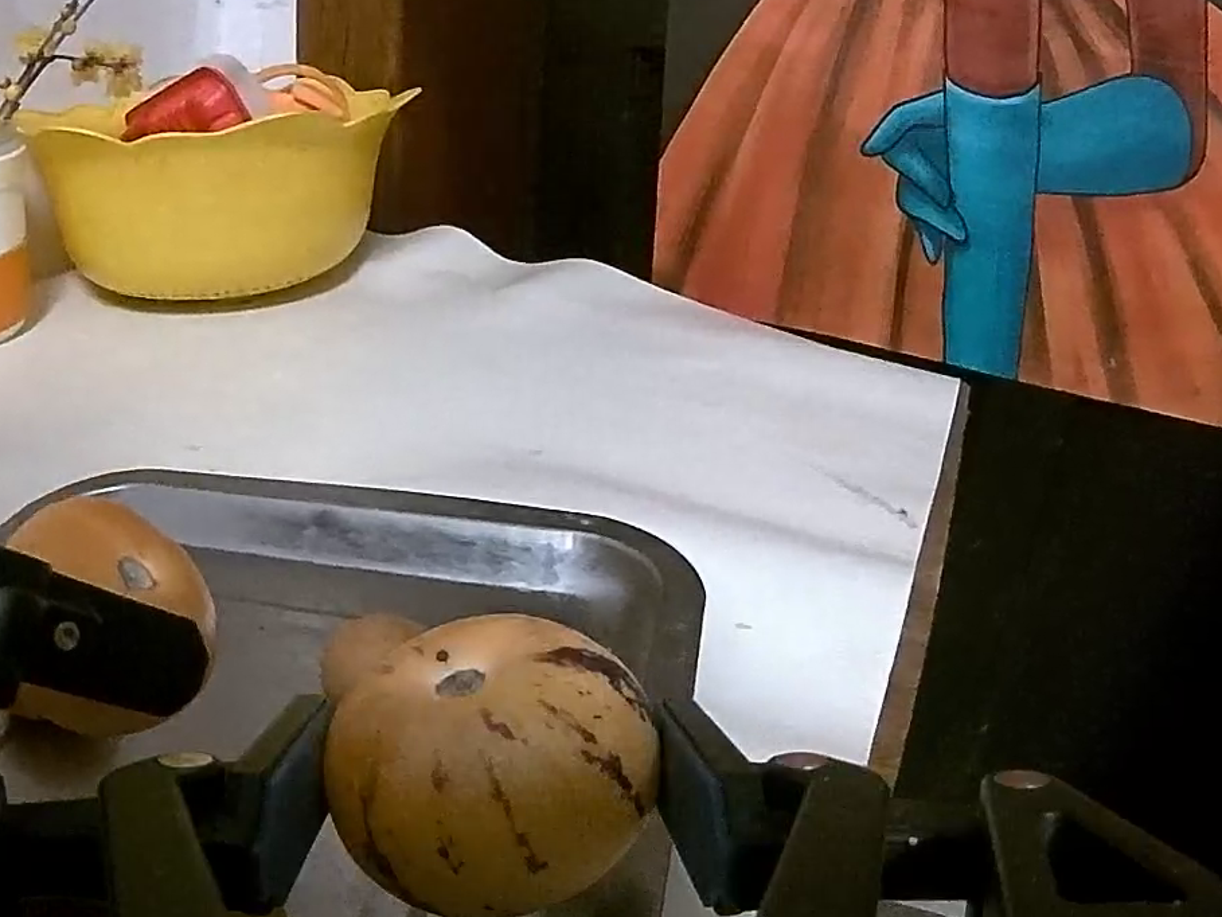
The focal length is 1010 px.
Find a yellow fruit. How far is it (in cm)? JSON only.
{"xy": [494, 767], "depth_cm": 11.6}
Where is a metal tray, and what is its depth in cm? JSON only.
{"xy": [292, 560], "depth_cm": 28.9}
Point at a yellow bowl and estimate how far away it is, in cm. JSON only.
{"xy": [254, 207], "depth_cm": 45.4}
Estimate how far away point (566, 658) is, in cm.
12.7
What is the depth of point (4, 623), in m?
0.10
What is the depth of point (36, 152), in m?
0.44
